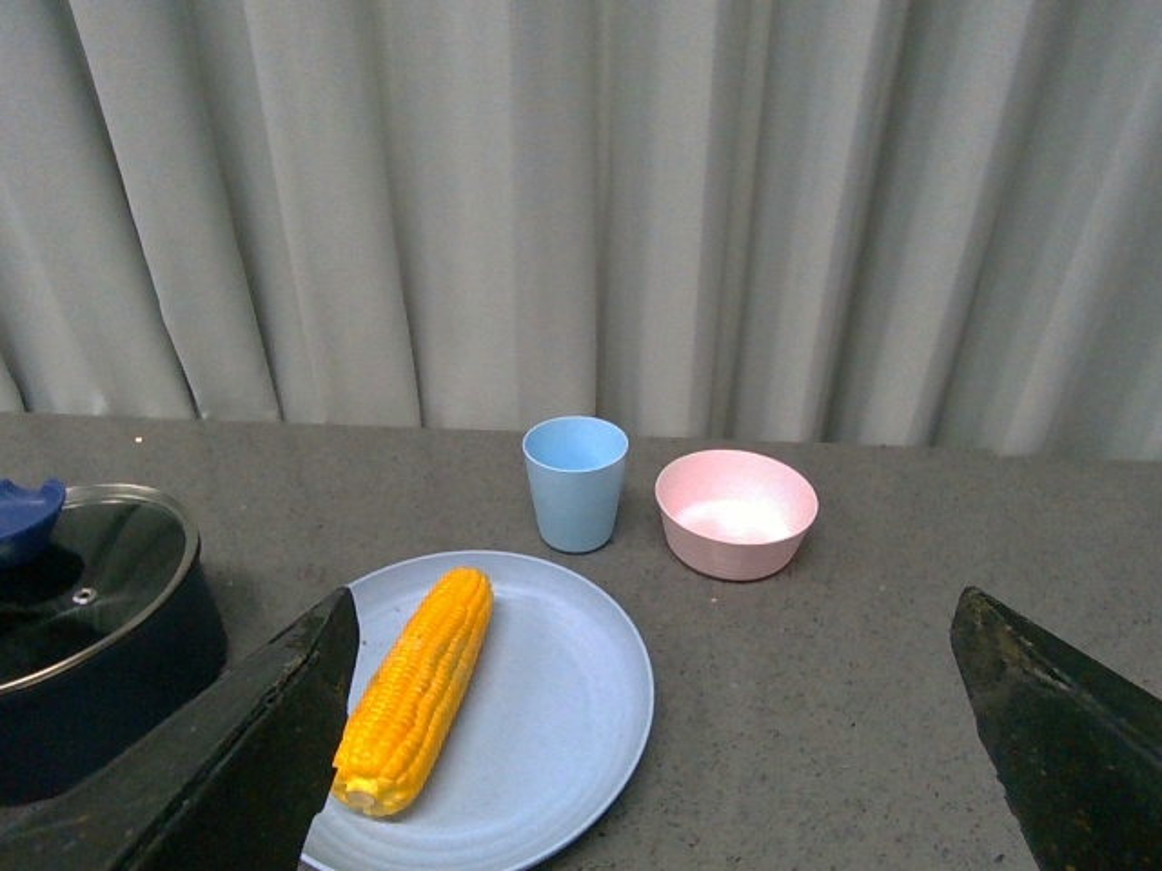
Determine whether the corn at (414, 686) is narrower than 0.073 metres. Yes.
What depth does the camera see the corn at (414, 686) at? The corn at (414, 686) sits about 37.7 centimetres away.
